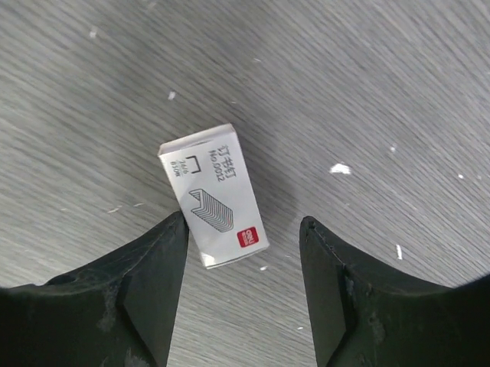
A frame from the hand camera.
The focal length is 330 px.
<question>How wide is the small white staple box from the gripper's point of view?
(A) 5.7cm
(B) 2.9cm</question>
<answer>(B)</answer>
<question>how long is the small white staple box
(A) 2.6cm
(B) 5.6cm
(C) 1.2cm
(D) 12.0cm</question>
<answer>(B)</answer>
